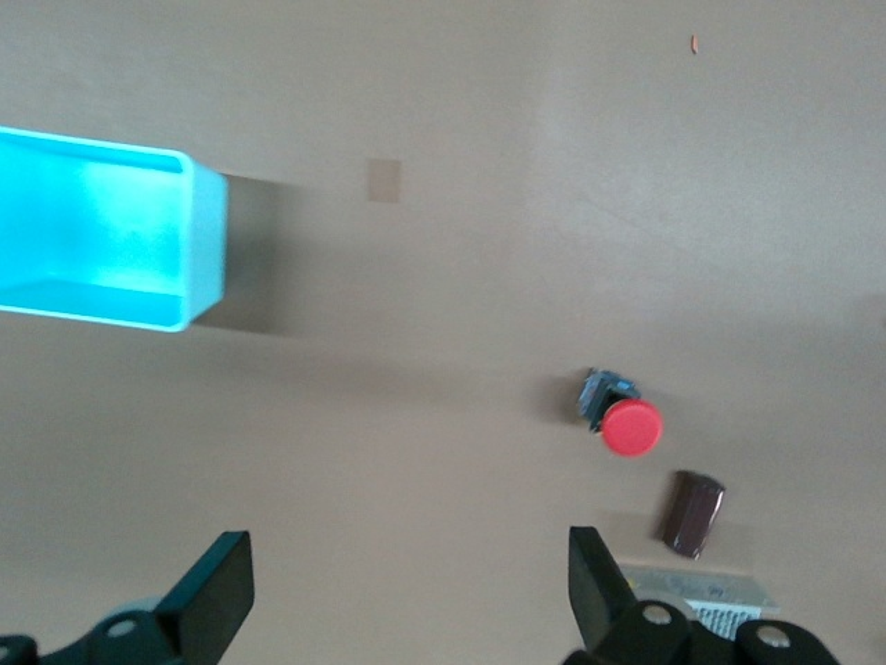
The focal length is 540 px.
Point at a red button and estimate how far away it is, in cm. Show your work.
Pixel: (631, 428)
Opposite edges: (611, 448), (653, 406)
Size in the image = sqrt((653 - 611)^2 + (448 - 406)^2) = 59 px
True size: about 3.8 cm
Distance from the camera = focal length * true size / size in the image = 540 * 3.8 / 59 = 34.8 cm
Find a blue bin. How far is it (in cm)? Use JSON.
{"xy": [112, 227], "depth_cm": 39.0}
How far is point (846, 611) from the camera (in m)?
0.456
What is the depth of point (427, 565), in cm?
44.8
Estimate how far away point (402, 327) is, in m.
0.403
